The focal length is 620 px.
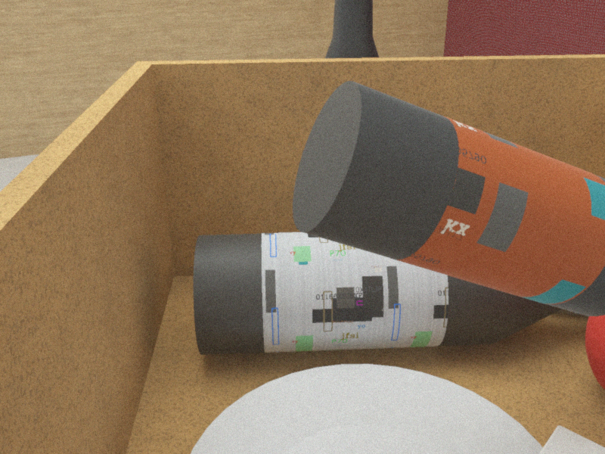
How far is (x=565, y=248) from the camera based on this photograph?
239 mm

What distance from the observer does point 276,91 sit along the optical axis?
1.451 feet

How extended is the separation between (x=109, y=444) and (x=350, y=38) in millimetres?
335

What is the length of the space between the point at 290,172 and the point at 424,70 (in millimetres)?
122

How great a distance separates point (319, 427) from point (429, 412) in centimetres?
6.1

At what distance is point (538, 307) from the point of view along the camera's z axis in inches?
15.18

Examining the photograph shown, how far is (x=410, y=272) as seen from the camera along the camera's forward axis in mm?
371

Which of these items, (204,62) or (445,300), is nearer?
(445,300)

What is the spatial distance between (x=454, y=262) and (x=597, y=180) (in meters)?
0.073

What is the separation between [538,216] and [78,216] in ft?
0.599

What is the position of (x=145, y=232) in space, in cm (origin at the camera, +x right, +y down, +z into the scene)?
(-9.9, 0.4, 39.3)

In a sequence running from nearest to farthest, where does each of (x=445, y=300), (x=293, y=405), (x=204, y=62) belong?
(x=293, y=405) < (x=445, y=300) < (x=204, y=62)

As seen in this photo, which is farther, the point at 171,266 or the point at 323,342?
the point at 171,266

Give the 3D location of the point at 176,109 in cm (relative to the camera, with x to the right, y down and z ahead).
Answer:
(-9.0, -8.4, 44.4)

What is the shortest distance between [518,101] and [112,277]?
1.027 feet

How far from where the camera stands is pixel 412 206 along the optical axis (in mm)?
220

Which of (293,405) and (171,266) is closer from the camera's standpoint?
(293,405)

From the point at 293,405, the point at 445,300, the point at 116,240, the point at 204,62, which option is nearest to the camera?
the point at 116,240

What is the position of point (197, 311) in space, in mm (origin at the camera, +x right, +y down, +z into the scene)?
(-61, 49, 363)

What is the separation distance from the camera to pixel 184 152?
0.457 m

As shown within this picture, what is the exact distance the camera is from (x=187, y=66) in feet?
1.417

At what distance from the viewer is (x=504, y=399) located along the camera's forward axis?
365 millimetres

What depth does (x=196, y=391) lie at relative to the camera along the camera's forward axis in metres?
0.372
